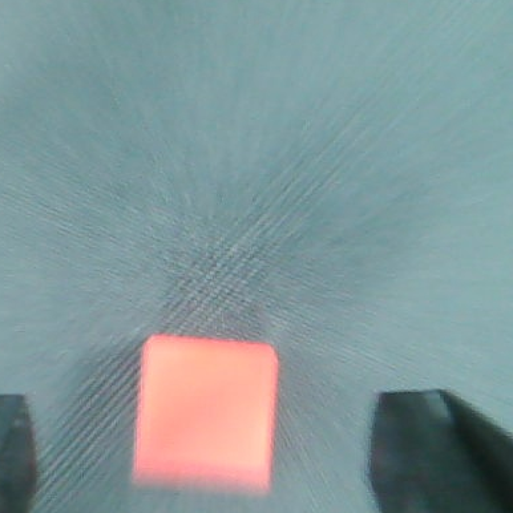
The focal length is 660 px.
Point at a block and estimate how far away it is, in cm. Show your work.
Location: (207, 413)
Opposite edges: (137, 408), (275, 419)
Size in pixels = sqrt((275 - 137)^2 + (419 - 408)^2) = 138 px
Physical size ≈ 3.9 cm
Distance = focal length * physical size / size in pixels = 660 * 3.9 / 138 = 18.7 cm
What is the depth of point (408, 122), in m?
0.224
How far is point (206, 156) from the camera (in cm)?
22.3
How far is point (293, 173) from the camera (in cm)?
22.2
